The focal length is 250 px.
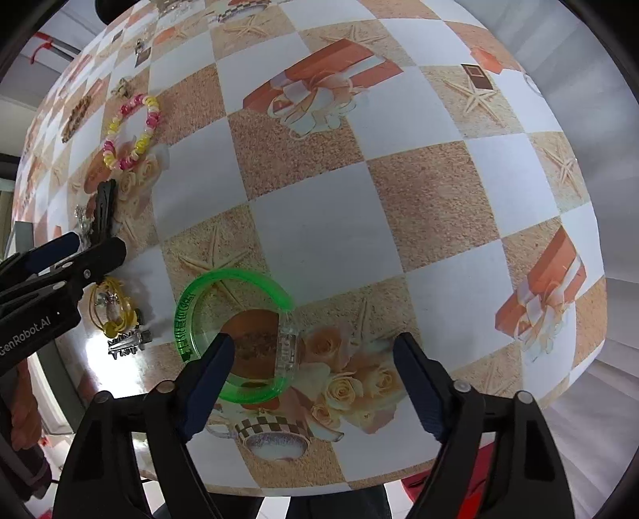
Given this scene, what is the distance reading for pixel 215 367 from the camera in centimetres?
9.2

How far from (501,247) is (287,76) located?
170 mm

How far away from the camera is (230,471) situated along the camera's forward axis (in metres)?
0.137

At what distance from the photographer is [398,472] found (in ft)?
0.391

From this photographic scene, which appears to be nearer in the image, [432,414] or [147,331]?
[432,414]

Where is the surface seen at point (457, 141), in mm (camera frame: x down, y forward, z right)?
(-79, 113, 87)

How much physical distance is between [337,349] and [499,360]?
0.341 ft

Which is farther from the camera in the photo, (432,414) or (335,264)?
(335,264)

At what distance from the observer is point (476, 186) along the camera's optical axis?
11.4 cm

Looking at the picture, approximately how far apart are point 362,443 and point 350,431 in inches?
0.52

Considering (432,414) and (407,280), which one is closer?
(432,414)

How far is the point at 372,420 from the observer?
0.124m

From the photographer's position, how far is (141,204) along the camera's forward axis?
13.6cm

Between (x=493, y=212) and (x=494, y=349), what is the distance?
8.2cm

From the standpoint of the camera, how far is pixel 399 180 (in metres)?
0.119

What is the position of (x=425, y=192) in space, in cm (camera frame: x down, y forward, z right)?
(-4.3, 11.8, 6.0)

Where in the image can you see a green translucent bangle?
(231, 331)

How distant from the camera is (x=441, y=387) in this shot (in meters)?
0.071
